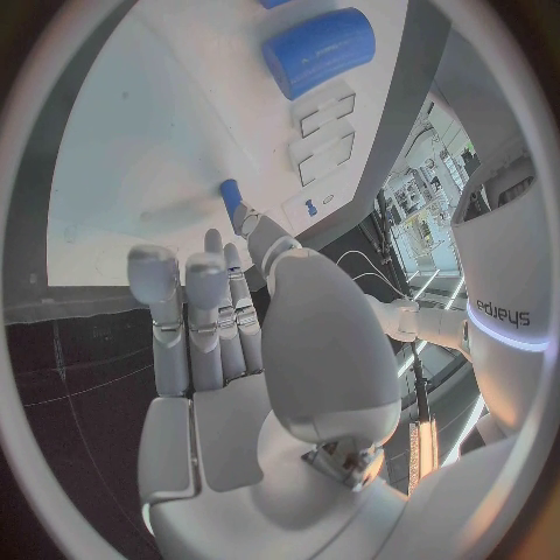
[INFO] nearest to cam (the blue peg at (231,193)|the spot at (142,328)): The blue peg at (231,193)
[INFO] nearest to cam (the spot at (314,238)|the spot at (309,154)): The spot at (309,154)
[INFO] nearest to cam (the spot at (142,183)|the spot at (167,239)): The spot at (142,183)
